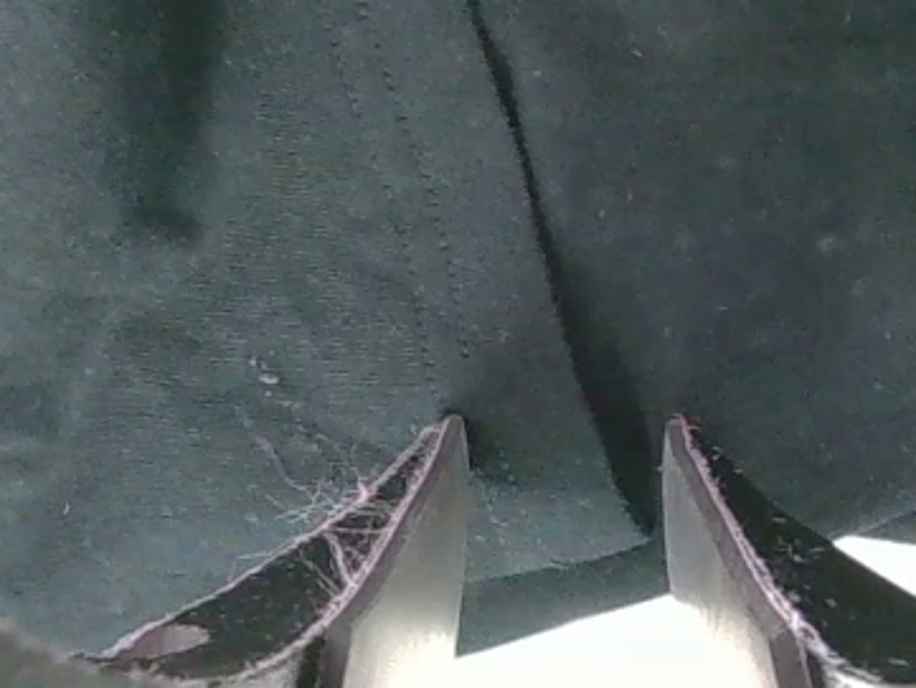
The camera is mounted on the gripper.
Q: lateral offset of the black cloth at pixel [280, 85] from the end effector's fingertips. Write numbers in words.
Four centimetres to the left.
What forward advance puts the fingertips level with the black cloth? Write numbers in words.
Four centimetres.
